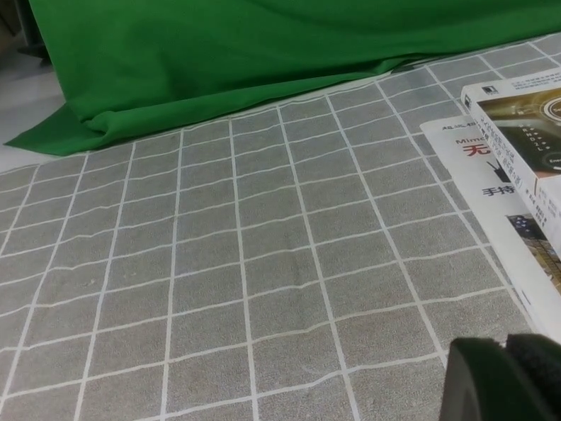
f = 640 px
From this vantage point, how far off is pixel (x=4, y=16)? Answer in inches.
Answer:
I'd say 40.5 in.
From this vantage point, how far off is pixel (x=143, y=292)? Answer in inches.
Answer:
I'd say 16.1 in.
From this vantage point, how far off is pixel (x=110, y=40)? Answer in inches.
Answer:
I'd say 23.6 in.
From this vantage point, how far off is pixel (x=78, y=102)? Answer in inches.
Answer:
I'd say 25.1 in.
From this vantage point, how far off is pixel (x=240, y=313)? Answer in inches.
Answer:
I'd say 14.5 in.
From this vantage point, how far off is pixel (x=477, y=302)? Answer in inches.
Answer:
I'd say 13.1 in.
